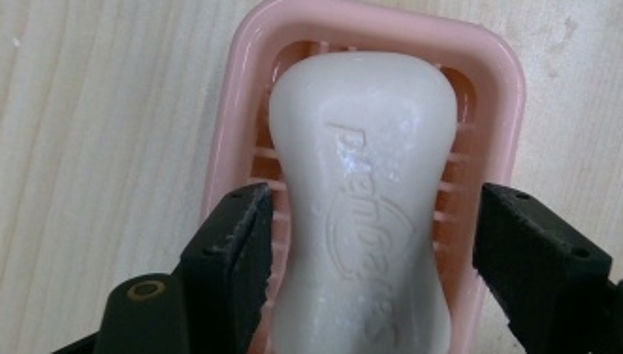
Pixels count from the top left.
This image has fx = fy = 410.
The depth of point (95, 255) minus the depth of the soap at (364, 217) comes out to 6 cm.
The distance from the camera to point (196, 104) is 15 cm.
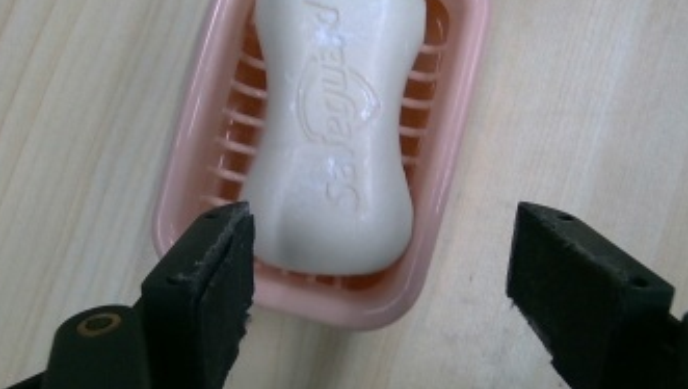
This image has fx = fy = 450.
The depth of point (127, 17) minus the depth of the pink plastic soap dish at (204, 152) comes out to 3 cm.
The distance from the camera to point (373, 267) is 13 cm.
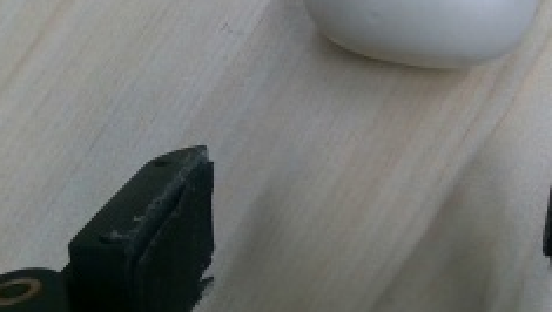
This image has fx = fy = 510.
The depth of point (55, 106) minus the depth of point (167, 310) comes out to 6 cm.
The distance from the camera to point (59, 163) is 13 cm.
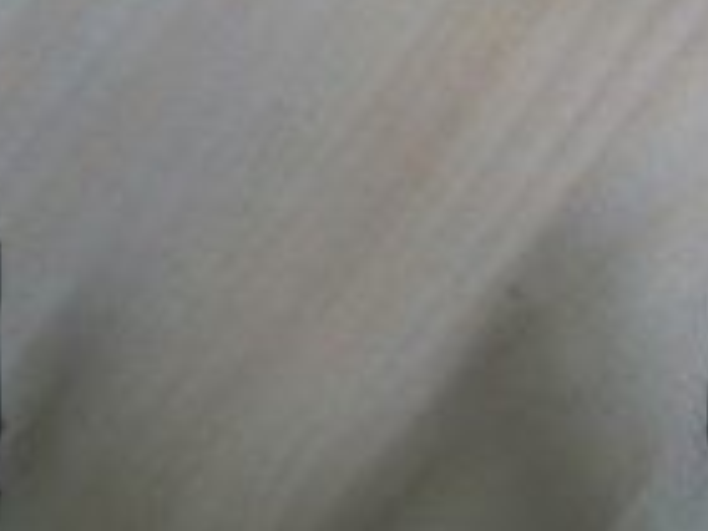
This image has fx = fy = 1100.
The distance from the camera to point (543, 174) is 13 cm.
